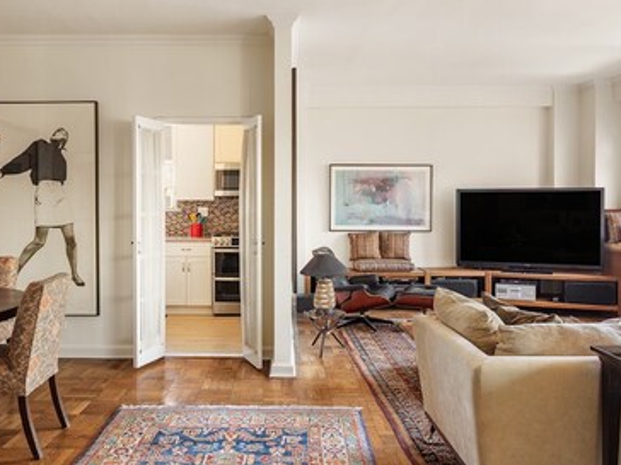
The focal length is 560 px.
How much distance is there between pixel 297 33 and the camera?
15.5 ft

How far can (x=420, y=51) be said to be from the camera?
543 centimetres

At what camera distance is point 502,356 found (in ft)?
7.39

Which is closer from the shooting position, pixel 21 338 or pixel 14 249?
pixel 21 338

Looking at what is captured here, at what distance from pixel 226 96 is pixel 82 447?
293 cm

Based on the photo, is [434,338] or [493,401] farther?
[434,338]

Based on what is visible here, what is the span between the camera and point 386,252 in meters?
6.85

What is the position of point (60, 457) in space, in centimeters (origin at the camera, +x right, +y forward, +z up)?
(-130, 282, -116)

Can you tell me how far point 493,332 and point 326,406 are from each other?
4.91 feet

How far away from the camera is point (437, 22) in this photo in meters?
4.54

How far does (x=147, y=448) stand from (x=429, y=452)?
147cm

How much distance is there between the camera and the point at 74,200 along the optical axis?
4.65m

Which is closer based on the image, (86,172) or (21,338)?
(21,338)

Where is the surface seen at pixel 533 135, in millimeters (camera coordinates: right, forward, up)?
(2733, 7034, 1202)

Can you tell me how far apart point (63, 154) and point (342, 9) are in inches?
101

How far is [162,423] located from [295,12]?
9.89 feet

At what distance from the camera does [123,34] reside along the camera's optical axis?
458 cm

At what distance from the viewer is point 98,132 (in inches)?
183

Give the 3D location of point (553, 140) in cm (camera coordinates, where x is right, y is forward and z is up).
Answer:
(292, 690, 112)

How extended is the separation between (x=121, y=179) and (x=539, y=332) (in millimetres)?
3589

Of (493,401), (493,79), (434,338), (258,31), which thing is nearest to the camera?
(493,401)

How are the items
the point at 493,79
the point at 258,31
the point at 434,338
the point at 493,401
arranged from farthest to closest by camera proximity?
1. the point at 493,79
2. the point at 258,31
3. the point at 434,338
4. the point at 493,401

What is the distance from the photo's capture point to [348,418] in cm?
338
